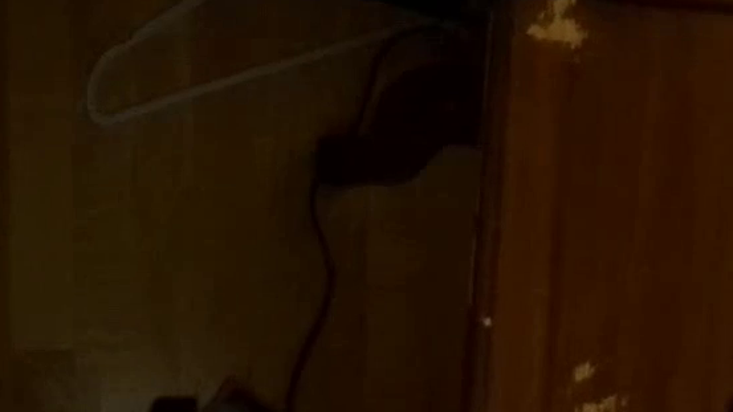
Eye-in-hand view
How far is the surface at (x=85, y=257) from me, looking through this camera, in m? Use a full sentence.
The camera sees the surface at (x=85, y=257) at a depth of 0.907 meters.
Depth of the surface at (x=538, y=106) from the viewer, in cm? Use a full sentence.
The surface at (x=538, y=106) lies at roughly 45.8 centimeters from the camera.
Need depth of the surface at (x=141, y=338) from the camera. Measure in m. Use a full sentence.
The surface at (x=141, y=338) appears at a camera distance of 0.916 meters.
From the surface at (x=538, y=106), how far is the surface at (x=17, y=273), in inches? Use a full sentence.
In the real scene, the surface at (x=538, y=106) and the surface at (x=17, y=273) are separated by 23.8 inches, point to point.
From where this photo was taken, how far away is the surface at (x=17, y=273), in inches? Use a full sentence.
From where the picture was taken, the surface at (x=17, y=273) is about 35.2 inches away.
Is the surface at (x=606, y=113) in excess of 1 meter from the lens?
No.
